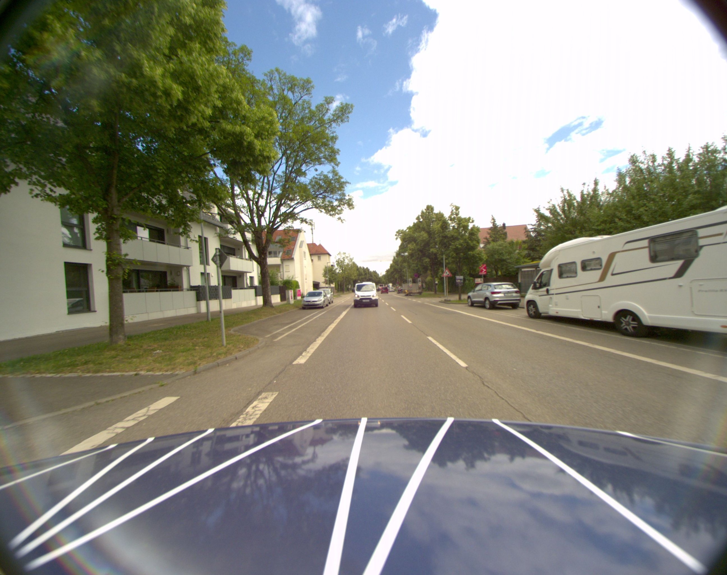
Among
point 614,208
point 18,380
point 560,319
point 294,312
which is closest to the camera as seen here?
point 18,380

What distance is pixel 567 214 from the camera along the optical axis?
15.5 meters

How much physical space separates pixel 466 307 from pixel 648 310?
11.7 meters

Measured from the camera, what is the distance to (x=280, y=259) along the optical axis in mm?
40221

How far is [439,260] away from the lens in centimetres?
3516

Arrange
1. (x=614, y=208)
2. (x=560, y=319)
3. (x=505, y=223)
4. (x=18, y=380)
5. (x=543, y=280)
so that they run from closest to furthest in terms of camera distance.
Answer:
(x=18, y=380) < (x=560, y=319) < (x=543, y=280) < (x=614, y=208) < (x=505, y=223)

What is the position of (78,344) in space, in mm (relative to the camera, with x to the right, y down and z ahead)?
(-9297, 1761, 8289)

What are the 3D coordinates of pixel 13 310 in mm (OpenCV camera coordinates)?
(-12384, 724, 8990)

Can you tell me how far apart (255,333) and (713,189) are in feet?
61.2

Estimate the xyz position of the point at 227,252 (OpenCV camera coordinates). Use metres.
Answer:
(-13.11, -3.57, 24.42)

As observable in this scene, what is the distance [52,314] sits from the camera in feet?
33.2

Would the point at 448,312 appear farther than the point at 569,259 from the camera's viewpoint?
Yes

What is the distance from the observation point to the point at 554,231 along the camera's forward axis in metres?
16.9

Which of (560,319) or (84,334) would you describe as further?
(84,334)

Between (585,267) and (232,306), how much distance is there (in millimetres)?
22677

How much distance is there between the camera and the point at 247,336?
9.53m

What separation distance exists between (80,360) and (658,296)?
1382 cm

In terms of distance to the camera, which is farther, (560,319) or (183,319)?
(183,319)

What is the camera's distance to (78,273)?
11311mm

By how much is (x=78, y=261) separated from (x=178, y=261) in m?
5.14

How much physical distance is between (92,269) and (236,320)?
6.59 meters

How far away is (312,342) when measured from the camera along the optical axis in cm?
816

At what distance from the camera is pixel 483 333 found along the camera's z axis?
27.8 ft
